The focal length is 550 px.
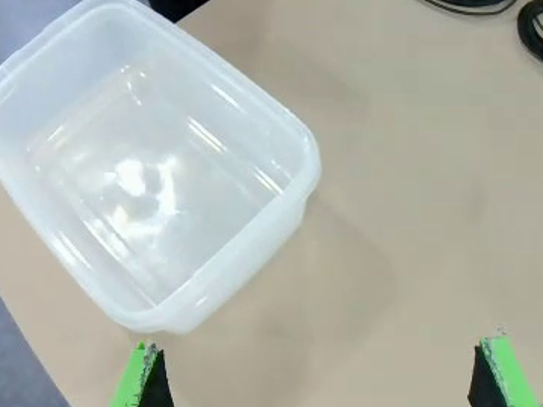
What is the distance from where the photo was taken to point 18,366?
1.420m

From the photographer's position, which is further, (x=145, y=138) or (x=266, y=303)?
(x=145, y=138)

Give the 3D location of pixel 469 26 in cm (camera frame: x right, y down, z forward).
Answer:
(23.5, -21.5, 60.8)

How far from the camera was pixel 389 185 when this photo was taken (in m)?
0.524

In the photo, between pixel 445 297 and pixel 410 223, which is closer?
pixel 445 297

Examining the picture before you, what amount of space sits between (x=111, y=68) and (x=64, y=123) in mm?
82

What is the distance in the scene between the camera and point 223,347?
1.552 feet

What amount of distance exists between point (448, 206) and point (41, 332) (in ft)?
1.363

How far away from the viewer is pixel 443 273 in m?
0.478

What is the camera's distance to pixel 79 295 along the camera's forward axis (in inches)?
20.17

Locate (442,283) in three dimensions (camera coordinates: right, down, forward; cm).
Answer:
(15.3, 7.2, 47.4)

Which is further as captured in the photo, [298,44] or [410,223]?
[298,44]

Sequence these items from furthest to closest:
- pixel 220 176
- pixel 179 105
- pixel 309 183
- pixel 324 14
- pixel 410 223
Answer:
pixel 324 14 > pixel 179 105 > pixel 220 176 > pixel 410 223 > pixel 309 183

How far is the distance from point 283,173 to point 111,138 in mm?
206

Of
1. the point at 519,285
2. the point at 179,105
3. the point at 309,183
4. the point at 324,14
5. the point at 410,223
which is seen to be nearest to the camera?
the point at 309,183

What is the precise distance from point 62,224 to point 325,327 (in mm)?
273

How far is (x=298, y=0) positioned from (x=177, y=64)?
0.713ft

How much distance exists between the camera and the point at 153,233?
20.58 inches

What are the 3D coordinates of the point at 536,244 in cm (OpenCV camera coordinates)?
(25.0, 3.8, 47.7)

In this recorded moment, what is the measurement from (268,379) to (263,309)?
63mm

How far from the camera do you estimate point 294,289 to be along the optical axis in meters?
0.489

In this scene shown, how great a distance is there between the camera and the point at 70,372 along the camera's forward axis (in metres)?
0.477

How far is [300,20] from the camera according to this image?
63.9cm
